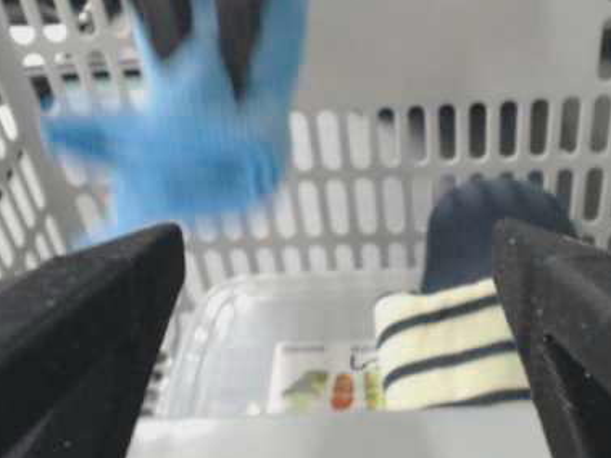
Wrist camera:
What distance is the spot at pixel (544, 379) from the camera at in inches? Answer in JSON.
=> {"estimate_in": 5.2}
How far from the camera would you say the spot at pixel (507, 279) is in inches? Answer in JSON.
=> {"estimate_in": 5.8}
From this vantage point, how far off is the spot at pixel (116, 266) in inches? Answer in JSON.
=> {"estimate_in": 5.0}
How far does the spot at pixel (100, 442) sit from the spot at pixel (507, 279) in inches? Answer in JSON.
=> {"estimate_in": 2.4}
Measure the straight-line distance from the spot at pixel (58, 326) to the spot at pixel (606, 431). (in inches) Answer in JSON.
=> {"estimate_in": 2.5}
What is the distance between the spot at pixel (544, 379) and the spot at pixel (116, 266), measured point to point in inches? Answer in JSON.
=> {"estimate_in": 2.2}
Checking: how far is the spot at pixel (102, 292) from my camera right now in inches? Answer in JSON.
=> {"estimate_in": 4.7}
